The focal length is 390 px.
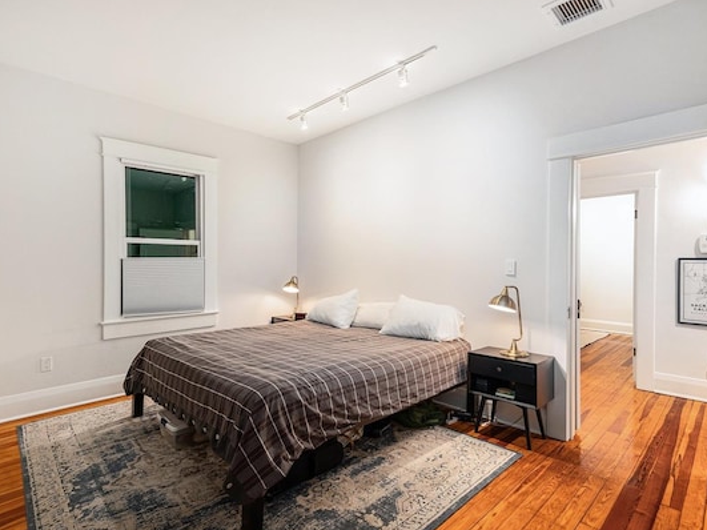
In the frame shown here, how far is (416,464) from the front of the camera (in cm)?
240

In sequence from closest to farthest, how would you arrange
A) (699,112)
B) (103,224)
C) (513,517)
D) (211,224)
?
(513,517) < (699,112) < (103,224) < (211,224)

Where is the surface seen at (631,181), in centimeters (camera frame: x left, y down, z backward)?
(-286, -85, -403)

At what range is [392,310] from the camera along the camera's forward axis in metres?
3.55

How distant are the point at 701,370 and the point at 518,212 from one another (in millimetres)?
2465

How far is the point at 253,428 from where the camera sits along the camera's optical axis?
1.80m

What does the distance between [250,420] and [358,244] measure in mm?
2758

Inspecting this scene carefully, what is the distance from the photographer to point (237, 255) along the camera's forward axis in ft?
15.0

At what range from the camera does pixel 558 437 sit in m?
2.78

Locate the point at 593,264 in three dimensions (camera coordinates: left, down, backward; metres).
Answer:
(-4.51, -0.01, -7.33)

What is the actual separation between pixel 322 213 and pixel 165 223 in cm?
176

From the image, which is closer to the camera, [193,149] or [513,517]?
[513,517]

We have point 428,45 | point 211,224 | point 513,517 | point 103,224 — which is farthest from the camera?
point 211,224

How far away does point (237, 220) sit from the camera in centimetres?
456

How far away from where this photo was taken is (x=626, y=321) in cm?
694

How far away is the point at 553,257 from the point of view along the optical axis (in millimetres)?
2829

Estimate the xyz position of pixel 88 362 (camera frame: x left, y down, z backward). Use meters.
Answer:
(2.42, 0.90, -3.50)

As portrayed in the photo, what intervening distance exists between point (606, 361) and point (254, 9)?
216 inches

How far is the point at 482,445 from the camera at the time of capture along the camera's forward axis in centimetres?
267

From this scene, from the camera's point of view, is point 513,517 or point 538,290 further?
point 538,290

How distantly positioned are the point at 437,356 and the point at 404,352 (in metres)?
0.28

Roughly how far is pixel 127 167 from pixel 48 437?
2.42 m
